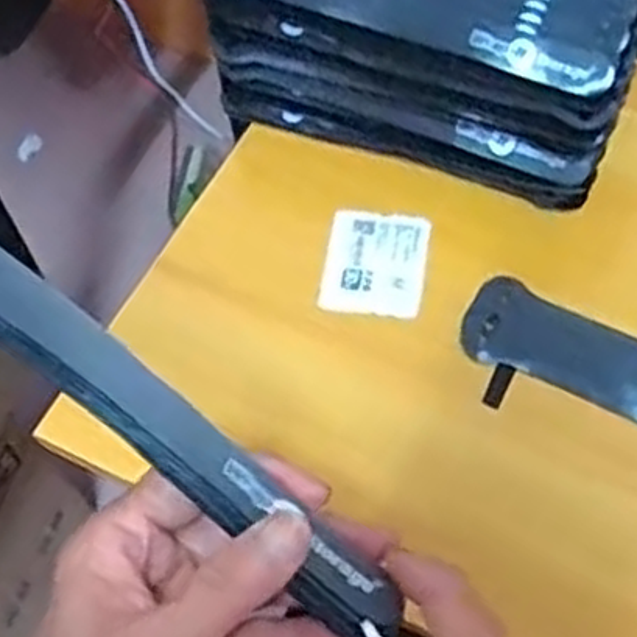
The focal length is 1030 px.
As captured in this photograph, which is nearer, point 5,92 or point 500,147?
point 500,147

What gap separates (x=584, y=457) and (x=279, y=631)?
7.91 inches

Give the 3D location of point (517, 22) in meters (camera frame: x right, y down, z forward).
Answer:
(0.092, -0.136, 0.474)

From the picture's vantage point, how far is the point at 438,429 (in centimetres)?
47.2

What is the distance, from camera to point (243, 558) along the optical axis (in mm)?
283

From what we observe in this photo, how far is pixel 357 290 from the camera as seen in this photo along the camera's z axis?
0.51m

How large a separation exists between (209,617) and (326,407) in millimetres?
206

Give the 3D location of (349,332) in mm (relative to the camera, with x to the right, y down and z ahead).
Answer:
(15, 7, 499)

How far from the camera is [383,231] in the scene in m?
0.53

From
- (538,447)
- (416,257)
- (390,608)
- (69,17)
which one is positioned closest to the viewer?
(390,608)

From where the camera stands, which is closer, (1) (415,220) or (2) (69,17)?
(1) (415,220)

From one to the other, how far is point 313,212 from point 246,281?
0.05 metres

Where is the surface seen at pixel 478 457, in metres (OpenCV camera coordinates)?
(0.073, 0.063, 0.465)

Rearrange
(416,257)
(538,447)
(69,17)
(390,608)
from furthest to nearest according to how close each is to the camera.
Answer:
(69,17) > (416,257) > (538,447) > (390,608)

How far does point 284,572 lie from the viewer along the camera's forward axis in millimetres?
287

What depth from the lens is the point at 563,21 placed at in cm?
47.3

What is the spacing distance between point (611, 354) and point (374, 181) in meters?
0.15

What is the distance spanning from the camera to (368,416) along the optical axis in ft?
1.56

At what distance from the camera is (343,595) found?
29.6 centimetres

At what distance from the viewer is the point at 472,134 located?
510 millimetres

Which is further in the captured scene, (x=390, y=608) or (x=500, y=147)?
(x=500, y=147)

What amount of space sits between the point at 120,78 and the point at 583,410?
873 mm

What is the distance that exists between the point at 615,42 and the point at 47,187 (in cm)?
90.0
